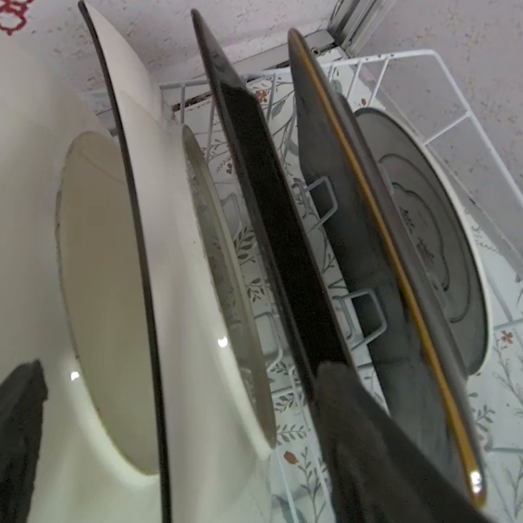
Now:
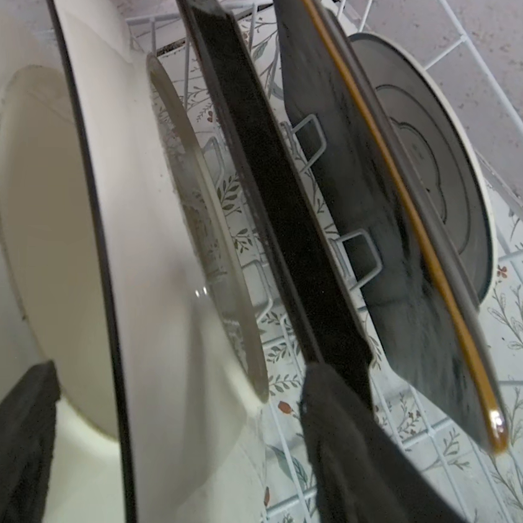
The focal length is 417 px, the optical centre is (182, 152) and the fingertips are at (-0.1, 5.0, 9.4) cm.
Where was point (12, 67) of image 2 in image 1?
[71, 134]
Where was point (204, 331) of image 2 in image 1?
[224, 378]
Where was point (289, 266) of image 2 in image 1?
[291, 305]
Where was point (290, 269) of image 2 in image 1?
[292, 307]
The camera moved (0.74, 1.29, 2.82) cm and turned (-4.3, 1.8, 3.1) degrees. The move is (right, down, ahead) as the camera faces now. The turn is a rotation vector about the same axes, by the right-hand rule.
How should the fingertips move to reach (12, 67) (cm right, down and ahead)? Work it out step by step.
Same point in image 1: (71, 134)
Lens distortion: small, but non-square pixels can throw off triangulation
Depth ≈ 17.0 cm
Right of the camera ≈ -6.9 cm
Down from the camera ≈ -3.2 cm
From the fingertips = (right, down, depth) - fingertips = (-6.9, -3.2, 17.0) - (-0.1, 5.0, 9.4) = (-6.8, -8.2, 7.6) cm
If I closed now, would that point be between the fingertips? no
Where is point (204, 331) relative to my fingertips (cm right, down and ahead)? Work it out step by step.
Same point in image 1: (224, 378)
Lens distortion: small
Without the rotation = (224, 378) rotated by (4.3, -1.8, -3.1) degrees = (220, 336)
Parallax in x = 220 - 204 = 16 px
Pixels from centre = 220 - 182 = 38 px
Depth = (focal length × move right - pixels from centre × move ahead) / parallax = (417 × 0.74 - 38 × 2.82) / 16 = (308.58 - 107.16) / 16 = 201.42 / 16 = 12.6 cm
Right of the camera ≈ 0.7 cm
Down from the camera ≈ 5.1 cm
From the fingertips = (right, down, depth) - fingertips = (0.7, 5.1, 12.6) - (-0.1, 5.0, 9.4) = (0.8, 0.1, 3.2) cm
If I closed now, would that point be between the fingertips? no
